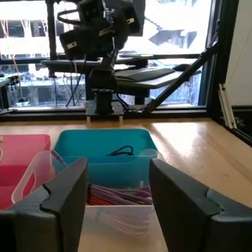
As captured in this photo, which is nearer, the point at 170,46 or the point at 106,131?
the point at 106,131

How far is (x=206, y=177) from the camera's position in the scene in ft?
1.474

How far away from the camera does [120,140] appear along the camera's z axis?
48.7 centimetres

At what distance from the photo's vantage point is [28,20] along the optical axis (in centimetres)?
307.7

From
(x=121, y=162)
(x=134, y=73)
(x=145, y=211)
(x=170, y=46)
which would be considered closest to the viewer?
(x=145, y=211)

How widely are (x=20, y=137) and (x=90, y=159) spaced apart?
0.172 m

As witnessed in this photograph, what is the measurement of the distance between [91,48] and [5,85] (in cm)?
185.8

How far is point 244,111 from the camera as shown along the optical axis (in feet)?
2.678

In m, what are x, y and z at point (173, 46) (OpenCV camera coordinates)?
(0.611, -1.050, 3.100)

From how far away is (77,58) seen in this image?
532 millimetres

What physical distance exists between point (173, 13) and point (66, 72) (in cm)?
222.9

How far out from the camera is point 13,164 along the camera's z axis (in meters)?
0.458

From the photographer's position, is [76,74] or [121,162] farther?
[76,74]

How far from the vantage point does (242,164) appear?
500mm

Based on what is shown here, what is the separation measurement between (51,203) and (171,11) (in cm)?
329.9

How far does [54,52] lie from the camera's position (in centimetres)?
137.7

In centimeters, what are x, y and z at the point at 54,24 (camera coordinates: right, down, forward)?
(-42.7, -61.2, 131.8)

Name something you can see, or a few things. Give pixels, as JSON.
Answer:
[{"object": "teal bin", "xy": [108, 151]}, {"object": "clear bin", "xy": [101, 199]}]
